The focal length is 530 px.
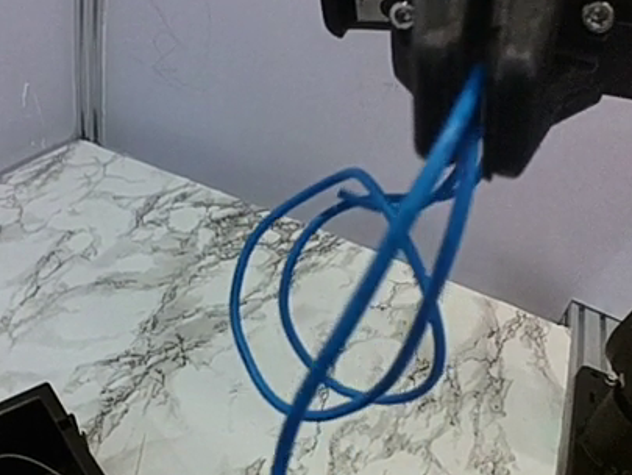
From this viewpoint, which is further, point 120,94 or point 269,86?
point 120,94

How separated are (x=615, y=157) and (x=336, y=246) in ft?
1.055

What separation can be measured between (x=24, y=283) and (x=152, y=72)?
1.184 ft

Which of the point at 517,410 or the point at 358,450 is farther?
the point at 517,410

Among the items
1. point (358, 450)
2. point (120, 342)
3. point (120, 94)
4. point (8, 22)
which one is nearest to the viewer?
point (358, 450)

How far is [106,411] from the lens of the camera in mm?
354

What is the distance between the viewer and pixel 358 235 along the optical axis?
0.614 metres

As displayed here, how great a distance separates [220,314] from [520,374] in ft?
0.929

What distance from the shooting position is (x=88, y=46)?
684 millimetres

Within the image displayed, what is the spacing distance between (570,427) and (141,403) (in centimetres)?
35.9

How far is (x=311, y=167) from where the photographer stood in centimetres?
64.2

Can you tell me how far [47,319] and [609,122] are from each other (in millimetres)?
574

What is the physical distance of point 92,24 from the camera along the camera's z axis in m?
0.670

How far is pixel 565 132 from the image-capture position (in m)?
0.505

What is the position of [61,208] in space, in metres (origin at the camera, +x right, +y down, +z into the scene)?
(-0.295, -0.035, 0.564)

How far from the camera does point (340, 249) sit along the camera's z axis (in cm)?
58.2

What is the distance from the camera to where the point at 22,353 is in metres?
0.380

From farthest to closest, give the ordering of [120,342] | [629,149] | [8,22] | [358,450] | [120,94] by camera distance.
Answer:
[120,94] > [8,22] > [629,149] > [120,342] > [358,450]

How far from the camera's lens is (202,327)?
447mm

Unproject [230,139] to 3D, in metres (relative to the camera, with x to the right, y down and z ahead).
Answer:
(-0.112, -0.128, 0.675)

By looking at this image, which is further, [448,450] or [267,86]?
[267,86]

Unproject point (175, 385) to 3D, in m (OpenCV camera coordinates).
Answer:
(-0.109, 0.114, 0.388)

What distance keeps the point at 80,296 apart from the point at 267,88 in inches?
12.96
